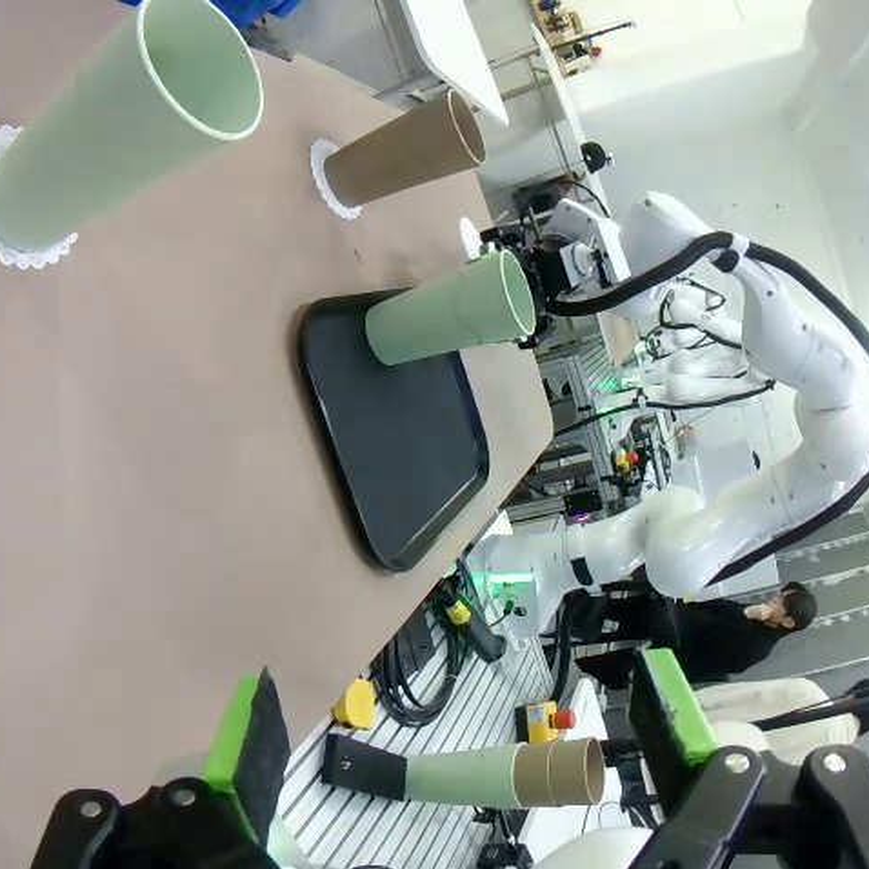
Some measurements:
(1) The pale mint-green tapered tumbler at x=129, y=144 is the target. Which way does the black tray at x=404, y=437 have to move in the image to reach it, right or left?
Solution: Left
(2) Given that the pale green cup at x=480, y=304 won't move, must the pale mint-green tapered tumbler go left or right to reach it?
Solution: Right
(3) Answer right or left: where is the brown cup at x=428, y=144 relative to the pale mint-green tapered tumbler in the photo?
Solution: Right
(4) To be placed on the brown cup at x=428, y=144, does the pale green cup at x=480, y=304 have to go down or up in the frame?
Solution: Up
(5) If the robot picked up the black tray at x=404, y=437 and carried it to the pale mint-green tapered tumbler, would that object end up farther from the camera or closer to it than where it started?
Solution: Closer
